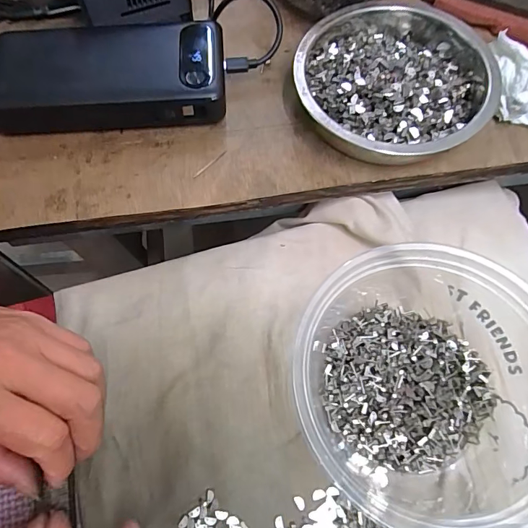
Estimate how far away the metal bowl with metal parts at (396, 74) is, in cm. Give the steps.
Endpoints: (294, 83), (502, 84)
Actual span ≈ 13.4 cm
Span in pixels = √((502 − 294)² + (84 − 83)²) = 208 px
Focal length ≈ 420 px
Distance from the camera = focal length × actual span / span in pixels = 420 × 13.4 / 208 = 27.1 cm
